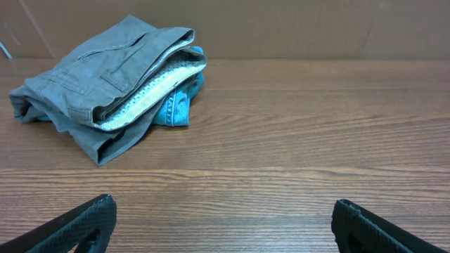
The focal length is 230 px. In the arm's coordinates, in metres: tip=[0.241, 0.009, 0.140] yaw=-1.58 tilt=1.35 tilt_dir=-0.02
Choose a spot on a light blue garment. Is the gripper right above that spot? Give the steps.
Light blue garment: at (172, 115)
Spot straight below the gripper: below the picture
Error right in the picture: about -0.081 m
Error up in the picture: about 0.241 m
Picture right, in the arm's axes = (cos(yaw), sin(yaw)) = (cos(-1.58), sin(-1.58)) = (-0.009, -1.000)
Picture up, in the arm's axes = (-sin(yaw), cos(yaw)) = (1.000, -0.009)
Move = error right * picture right + error up * picture up = -0.081 * (-0.009, -1.000) + 0.241 * (1.000, -0.009) = (0.242, 0.079) m
Goal = tip + move = (0.241, 0.009) + (0.242, 0.079) = (0.483, 0.088) m
Distance to move = sqrt(0.242^2 + 0.079^2) = 0.255 m
Lined up (within 0.02 m)? 0.255 >= 0.02, so no
